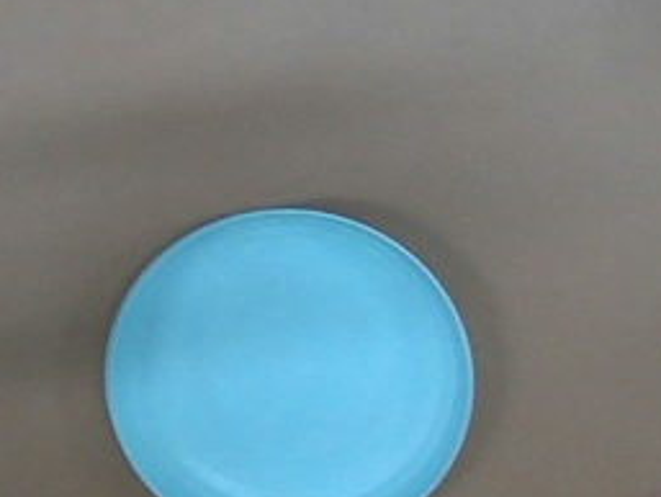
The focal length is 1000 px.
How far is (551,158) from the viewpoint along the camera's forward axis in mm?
528

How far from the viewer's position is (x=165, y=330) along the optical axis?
55.4cm

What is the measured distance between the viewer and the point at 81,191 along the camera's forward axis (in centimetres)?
54.1

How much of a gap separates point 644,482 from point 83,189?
0.356 meters

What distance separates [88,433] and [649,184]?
34.3 cm

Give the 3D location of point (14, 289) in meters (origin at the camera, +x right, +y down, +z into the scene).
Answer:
(-0.176, 0.023, 0.556)

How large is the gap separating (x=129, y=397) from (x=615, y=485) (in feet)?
0.922

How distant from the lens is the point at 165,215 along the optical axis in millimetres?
543

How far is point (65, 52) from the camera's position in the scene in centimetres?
52.2

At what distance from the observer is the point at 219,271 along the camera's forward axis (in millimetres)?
547

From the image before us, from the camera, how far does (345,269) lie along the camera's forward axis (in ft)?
1.789

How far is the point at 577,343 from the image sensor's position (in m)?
0.553

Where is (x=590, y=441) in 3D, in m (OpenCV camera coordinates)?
(0.147, 0.109, 0.567)

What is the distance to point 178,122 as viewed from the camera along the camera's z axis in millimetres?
530

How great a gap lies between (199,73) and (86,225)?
10.5cm

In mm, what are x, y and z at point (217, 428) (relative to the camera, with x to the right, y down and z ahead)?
(-64, 102, 568)

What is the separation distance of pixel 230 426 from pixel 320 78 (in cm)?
20.2

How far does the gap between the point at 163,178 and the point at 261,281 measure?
0.253 feet
